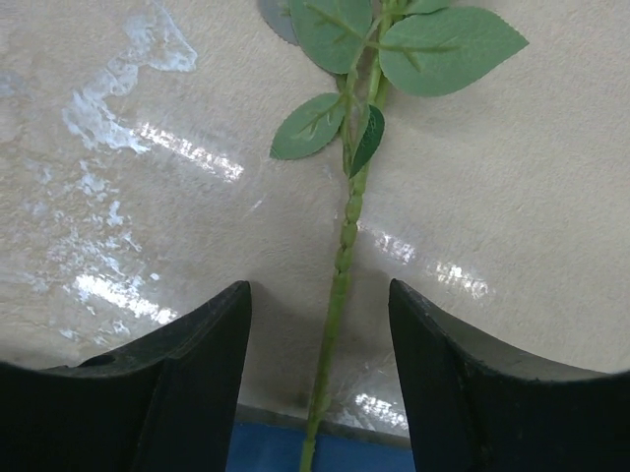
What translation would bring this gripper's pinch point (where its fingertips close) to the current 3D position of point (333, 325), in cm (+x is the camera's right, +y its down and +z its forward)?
(0.5, 1.6, 0.6)

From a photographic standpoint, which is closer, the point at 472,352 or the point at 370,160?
the point at 472,352

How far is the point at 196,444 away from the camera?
8.4cm

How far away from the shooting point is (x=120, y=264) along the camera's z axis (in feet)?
0.49

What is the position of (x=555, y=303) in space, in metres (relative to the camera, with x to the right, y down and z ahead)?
(0.099, 0.026, 0.164)

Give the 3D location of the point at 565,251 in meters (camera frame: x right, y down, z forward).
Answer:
(0.102, 0.004, 0.162)

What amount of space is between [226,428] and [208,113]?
110 millimetres

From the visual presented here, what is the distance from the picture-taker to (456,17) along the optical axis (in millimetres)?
117

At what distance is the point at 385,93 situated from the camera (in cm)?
14.7

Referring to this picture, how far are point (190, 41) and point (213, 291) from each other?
3.76 inches

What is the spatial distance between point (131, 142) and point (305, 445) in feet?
0.45

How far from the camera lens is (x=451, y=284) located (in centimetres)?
15.9

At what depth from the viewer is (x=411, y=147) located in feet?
0.51

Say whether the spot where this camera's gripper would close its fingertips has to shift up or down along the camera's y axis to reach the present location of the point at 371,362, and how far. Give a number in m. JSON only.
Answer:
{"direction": "down", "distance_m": 0.032}

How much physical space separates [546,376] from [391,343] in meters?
0.10

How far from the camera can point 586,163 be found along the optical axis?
160mm

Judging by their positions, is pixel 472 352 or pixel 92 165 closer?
pixel 472 352

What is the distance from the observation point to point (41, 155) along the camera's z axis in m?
0.14

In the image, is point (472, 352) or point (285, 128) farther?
point (285, 128)

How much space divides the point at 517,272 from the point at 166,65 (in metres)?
0.16

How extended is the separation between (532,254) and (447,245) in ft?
0.12

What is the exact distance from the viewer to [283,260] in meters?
0.15

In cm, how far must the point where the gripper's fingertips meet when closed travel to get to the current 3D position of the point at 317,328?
1.9

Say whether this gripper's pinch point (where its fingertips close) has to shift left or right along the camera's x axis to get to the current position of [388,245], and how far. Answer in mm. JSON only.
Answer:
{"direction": "right", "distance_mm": 28}

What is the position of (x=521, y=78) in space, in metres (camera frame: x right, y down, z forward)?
(0.080, -0.066, 0.155)
